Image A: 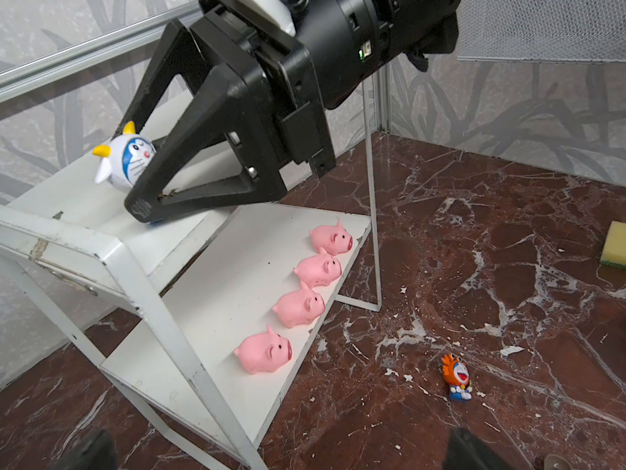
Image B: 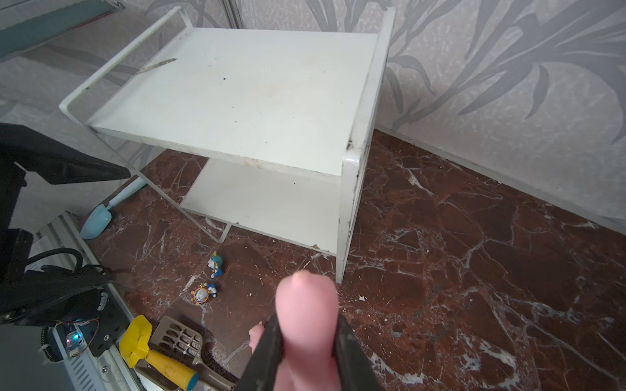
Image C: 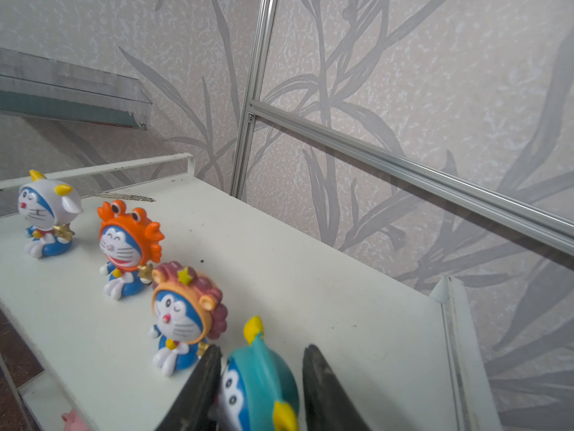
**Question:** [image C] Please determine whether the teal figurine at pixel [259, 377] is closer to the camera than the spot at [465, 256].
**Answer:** yes

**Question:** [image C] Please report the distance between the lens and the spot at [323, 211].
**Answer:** roughly 59.7 centimetres

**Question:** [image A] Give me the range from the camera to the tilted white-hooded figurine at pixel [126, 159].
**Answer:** roughly 16.0 centimetres

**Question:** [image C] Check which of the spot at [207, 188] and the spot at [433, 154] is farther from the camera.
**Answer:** the spot at [433, 154]

